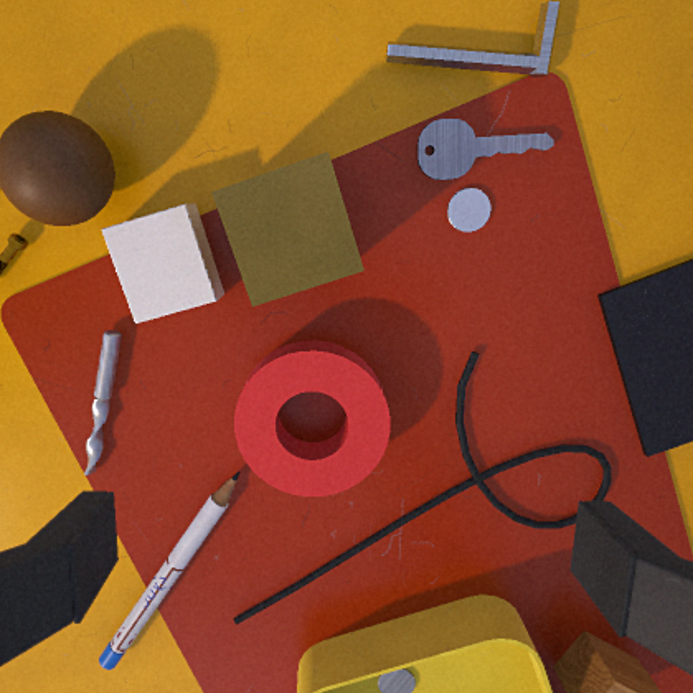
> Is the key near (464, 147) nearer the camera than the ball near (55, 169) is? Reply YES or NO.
NO.
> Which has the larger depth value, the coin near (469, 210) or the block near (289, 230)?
coin
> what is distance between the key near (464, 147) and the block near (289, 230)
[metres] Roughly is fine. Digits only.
0.09
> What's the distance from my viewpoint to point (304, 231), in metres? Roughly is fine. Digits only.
0.20
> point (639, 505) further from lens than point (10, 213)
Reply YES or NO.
YES.
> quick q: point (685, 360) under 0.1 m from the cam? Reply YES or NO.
NO.
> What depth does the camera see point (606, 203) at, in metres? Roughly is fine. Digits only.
0.24
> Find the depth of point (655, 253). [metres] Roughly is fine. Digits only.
0.25
